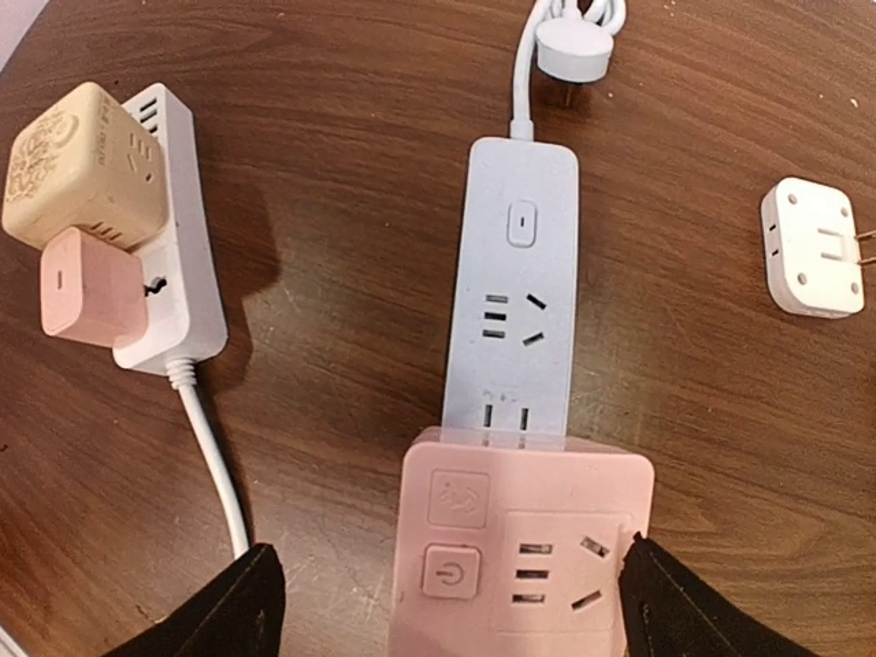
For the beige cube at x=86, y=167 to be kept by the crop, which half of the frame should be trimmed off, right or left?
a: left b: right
b
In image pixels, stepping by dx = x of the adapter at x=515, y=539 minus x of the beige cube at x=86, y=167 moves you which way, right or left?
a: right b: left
a
